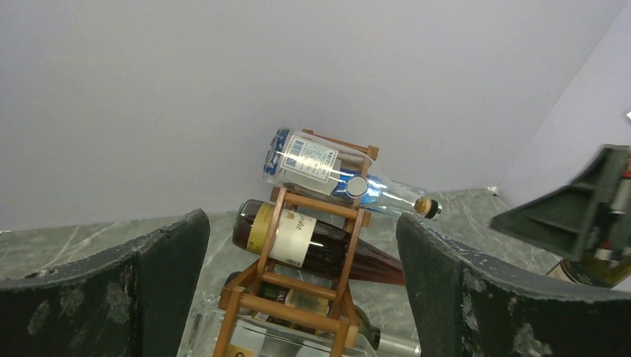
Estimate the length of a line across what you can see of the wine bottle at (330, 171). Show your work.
True size ≈ 26.3 cm
Opposite edges: (268, 151), (441, 209)
Apparent size = √((441 - 268)² + (209 - 151)²) = 182 px
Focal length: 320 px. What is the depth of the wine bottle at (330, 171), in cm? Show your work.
Depth = focal length · true size / apparent size = 320 · 26.3 / 182 = 46.2 cm
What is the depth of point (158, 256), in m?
0.10
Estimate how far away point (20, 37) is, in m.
0.41
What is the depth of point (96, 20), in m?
0.42
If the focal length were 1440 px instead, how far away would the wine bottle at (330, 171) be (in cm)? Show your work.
Depth = focal length · true size / apparent size = 1440 · 26.3 / 182 = 208.1 cm
